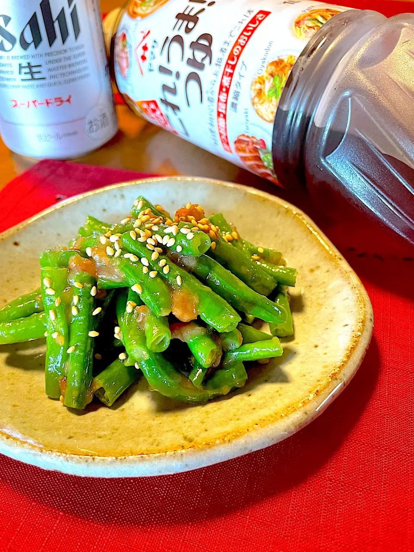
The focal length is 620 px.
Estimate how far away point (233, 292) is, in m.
0.211
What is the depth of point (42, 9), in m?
0.273
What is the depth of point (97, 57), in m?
0.307
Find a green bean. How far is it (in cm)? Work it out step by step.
Location: (81, 344)
Edges: (76, 408), (84, 272)
Apparent size = sqrt((84 - 76)**2 + (408 - 272)**2) = 136 px
Real size ~ 4.5 cm
Depth = focal length * real size / apparent size = 620 * 4.5 / 136 = 20.5 cm
